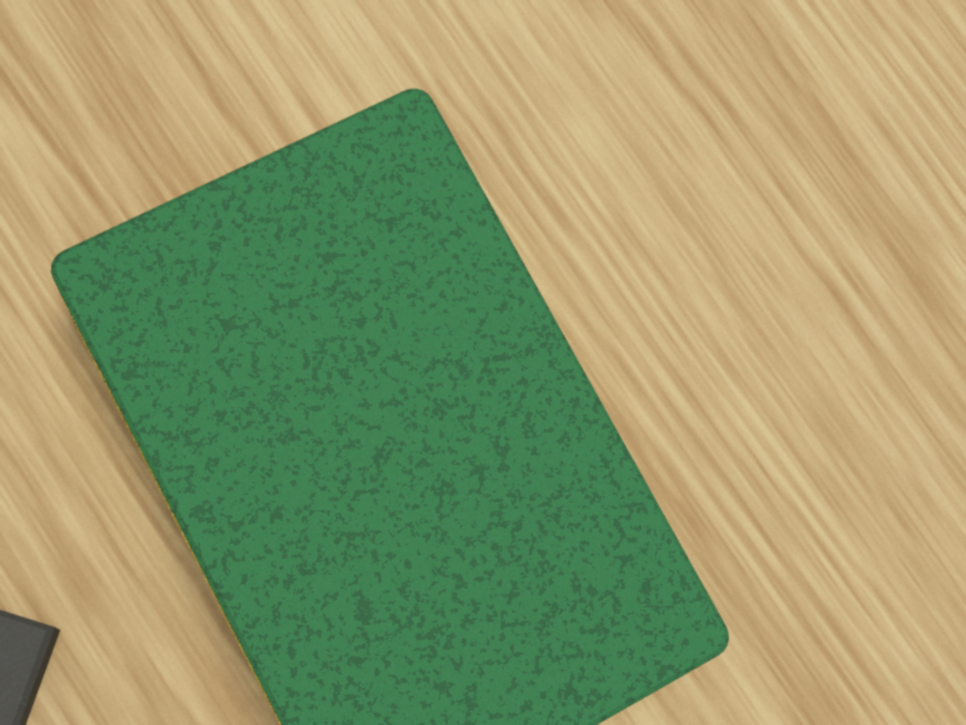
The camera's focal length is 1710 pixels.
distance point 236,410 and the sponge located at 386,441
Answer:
1 in
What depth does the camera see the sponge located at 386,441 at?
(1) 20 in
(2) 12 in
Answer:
2
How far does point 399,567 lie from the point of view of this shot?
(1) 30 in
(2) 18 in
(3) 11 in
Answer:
3
